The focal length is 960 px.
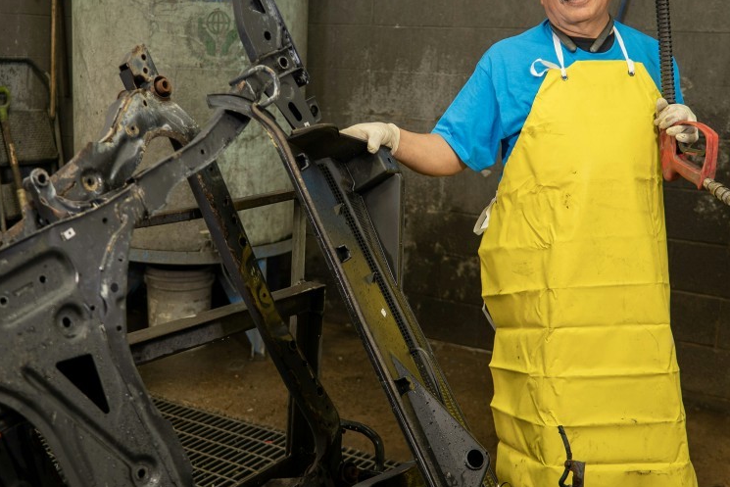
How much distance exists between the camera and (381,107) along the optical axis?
4583mm

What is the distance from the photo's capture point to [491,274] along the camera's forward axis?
248 centimetres

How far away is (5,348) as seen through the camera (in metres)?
1.41

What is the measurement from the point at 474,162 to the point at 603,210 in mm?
358

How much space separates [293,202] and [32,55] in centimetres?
185

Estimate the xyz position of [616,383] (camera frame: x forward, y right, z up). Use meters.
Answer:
(2.36, 0.60, -0.34)

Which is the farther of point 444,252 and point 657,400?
point 444,252

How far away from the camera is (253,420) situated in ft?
11.9

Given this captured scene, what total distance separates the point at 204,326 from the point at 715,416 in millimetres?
2598

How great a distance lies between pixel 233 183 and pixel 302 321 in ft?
5.33

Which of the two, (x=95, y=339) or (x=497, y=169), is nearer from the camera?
(x=95, y=339)

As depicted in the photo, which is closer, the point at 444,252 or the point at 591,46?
the point at 591,46

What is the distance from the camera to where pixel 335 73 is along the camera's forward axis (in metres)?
4.67

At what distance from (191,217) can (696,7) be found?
2.48 metres

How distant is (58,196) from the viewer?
1.54 m

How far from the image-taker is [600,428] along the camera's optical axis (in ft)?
7.71

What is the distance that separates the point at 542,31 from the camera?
248 centimetres

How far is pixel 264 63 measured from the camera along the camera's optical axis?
76.6 inches

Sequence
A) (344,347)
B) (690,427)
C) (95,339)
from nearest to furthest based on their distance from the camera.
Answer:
(95,339), (690,427), (344,347)

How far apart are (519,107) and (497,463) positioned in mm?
908

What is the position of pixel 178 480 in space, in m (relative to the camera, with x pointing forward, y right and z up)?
(1.59, -0.31, -0.39)

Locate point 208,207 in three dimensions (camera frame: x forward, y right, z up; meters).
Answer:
(2.05, -0.34, 0.08)

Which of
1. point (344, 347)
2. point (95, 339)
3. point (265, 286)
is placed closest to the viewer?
point (95, 339)
